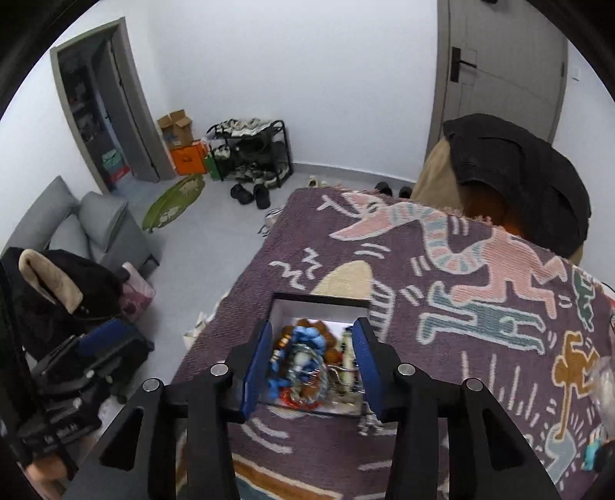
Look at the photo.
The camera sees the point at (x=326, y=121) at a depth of 143.0 centimeters.
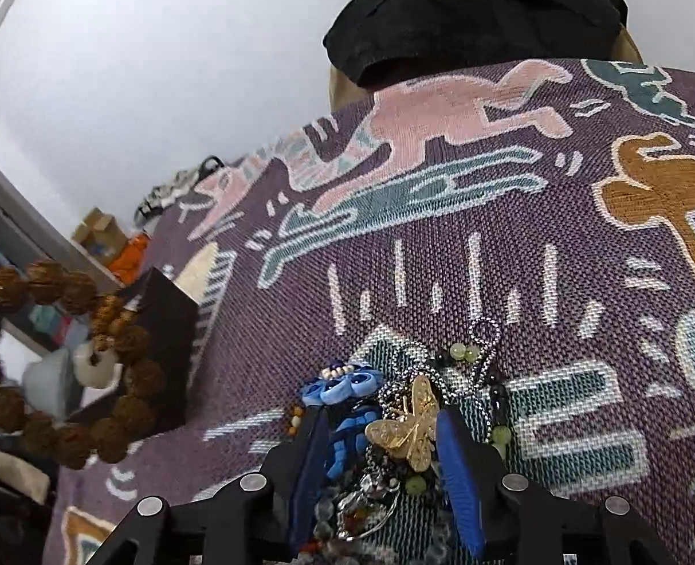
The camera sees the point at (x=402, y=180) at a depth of 27.3 centimeters.
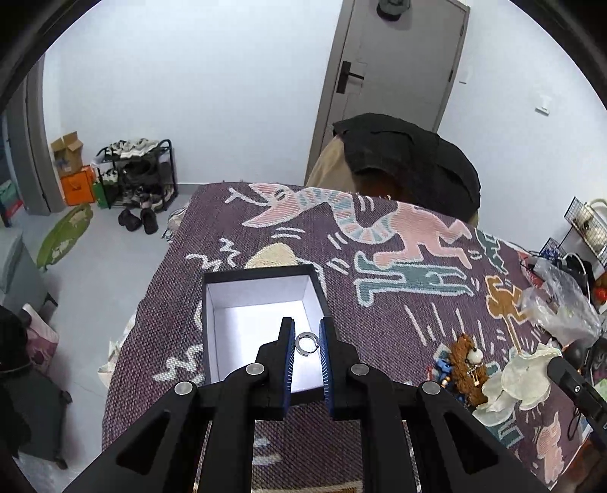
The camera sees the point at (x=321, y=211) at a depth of 39.0 centimeters.
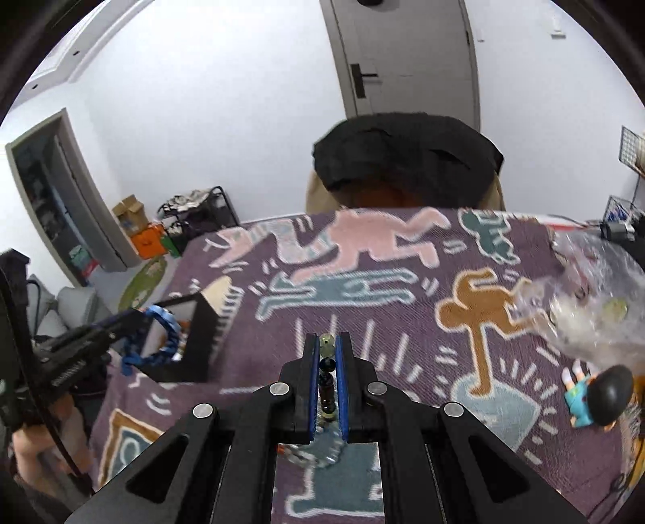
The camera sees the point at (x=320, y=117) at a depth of 134.0 centimeters.
